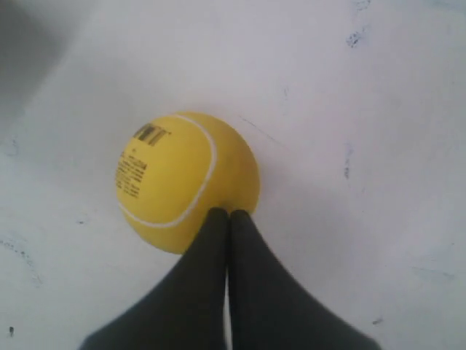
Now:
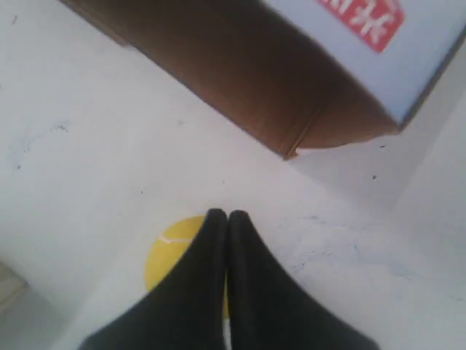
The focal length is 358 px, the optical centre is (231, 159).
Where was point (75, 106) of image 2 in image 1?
out of view
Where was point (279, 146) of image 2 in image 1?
out of view
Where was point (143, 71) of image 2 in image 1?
out of view
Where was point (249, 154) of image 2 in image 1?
out of view
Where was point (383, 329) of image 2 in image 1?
[442, 82]
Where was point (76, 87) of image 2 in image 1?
out of view
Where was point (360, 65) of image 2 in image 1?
out of view
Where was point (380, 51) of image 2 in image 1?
out of view
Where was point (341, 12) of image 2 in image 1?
out of view
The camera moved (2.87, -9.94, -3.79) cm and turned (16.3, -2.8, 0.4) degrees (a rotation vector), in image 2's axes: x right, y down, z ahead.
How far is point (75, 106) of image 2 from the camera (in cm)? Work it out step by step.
In image 1: out of view, so can't triangulate
Estimated depth: about 23.1 cm
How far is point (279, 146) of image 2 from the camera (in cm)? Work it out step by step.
In image 1: out of view, so can't triangulate
Estimated depth: about 24.2 cm
